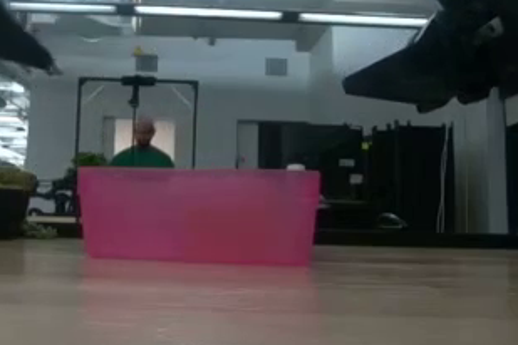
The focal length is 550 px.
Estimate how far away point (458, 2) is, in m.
0.410
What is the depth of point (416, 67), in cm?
39.3
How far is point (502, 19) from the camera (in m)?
0.314
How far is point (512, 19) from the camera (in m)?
0.314
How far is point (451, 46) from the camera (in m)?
0.370
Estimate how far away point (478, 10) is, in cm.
37.8
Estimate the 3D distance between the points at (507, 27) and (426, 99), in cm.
10.5
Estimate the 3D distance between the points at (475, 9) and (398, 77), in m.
0.068
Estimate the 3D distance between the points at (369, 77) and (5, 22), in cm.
27.0
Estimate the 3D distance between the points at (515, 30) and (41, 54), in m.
0.314
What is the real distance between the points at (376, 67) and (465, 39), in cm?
6.0
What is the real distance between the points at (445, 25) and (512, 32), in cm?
6.2
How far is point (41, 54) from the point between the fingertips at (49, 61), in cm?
1.1
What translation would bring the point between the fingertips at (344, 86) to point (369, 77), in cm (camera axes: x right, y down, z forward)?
1.5, -0.5, -1.2
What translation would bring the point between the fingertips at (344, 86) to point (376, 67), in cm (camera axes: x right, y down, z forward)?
1.9, -1.2, -1.4
